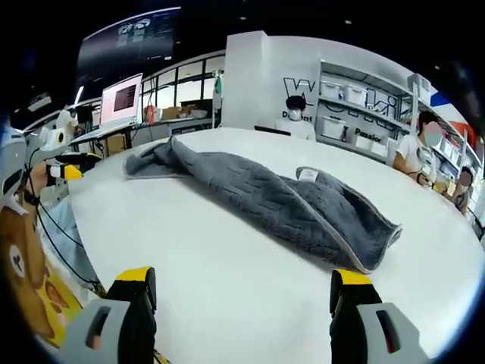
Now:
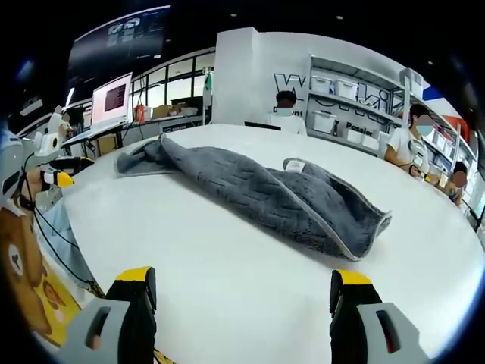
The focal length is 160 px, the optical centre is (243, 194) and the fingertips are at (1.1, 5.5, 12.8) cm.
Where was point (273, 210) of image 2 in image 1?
[287, 221]
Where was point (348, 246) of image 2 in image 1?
[360, 258]
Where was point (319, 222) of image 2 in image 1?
[332, 234]
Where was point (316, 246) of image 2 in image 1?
[329, 258]
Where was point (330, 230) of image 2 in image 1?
[343, 242]
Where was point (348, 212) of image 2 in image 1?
[359, 223]
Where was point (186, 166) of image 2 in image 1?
[198, 172]
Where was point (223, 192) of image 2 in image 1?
[237, 201]
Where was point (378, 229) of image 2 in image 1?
[390, 242]
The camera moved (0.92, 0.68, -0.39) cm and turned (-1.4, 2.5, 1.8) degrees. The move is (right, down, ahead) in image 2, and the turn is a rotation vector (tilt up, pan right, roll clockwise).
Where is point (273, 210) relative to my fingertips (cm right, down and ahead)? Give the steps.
In image 1: (287, 221)
Lens distortion: small
Corrected for the turn = (287, 221) rotated by (1.4, -2.5, -1.8) degrees = (280, 215)
Disparity in x = 280 - 273 = 7 px, too small to triangulate
Depth: about 20.4 cm
Right of the camera = (x - centre x) * depth / focal length = (273 - 243) * 20.4 / 160 = 3.8 cm
Down from the camera = (y - centre y) * depth / focal length = (210 - 194) * 20.4 / 160 = 2.0 cm
Offset = (right, down, depth) - fingertips = (3.8, 2.0, 20.4) - (1.1, 5.5, 12.8) = (2.7, -3.5, 7.6) cm
Between the fingers? no
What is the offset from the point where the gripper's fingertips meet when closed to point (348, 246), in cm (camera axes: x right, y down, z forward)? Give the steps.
In image 1: (360, 258)
Lens distortion: too large to triangulate
Depth: about 16.4 cm
Right of the camera: about 13.4 cm
Down from the camera: about 6.7 cm
Offset = (right, down, depth) - fingertips = (13.4, 6.7, 16.4) - (1.1, 5.5, 12.8) = (12.3, 1.2, 3.6) cm
Between the fingers? no
